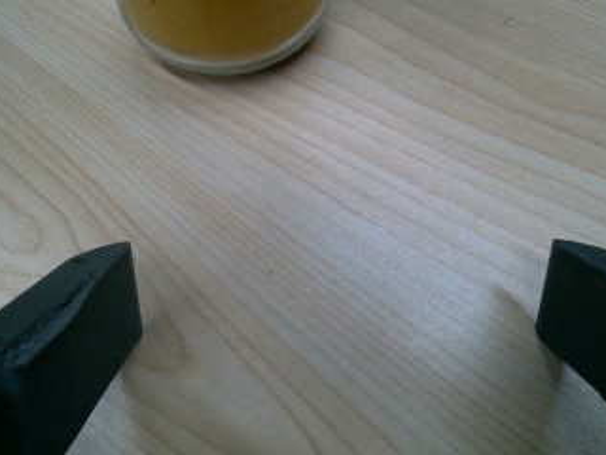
point x=250, y=133 distance to camera (centimetres): 11.6
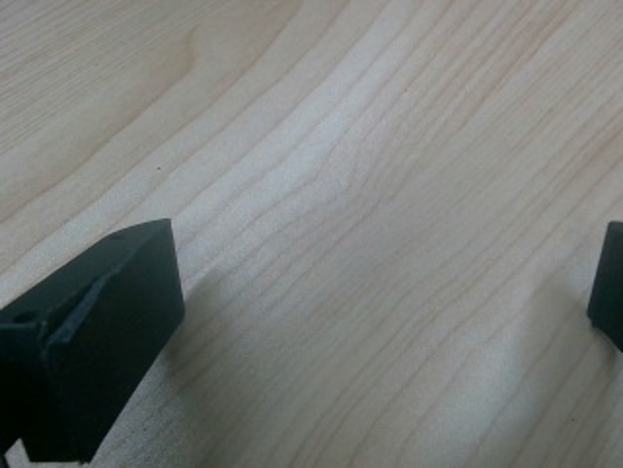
point x=320, y=433 distance to camera (centimetres): 8.9
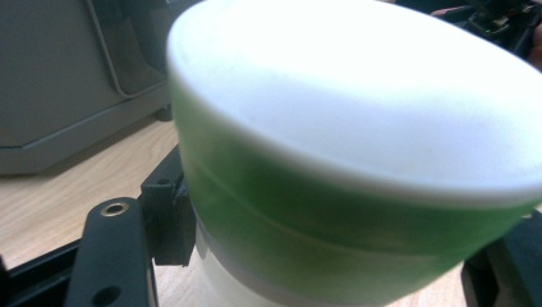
point x=503, y=32 distance to camera (centimetres): 34.7
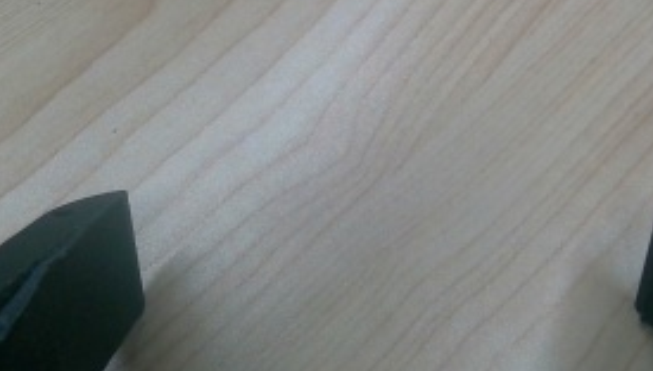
point x=537, y=189 distance to camera (centimetres): 10.8
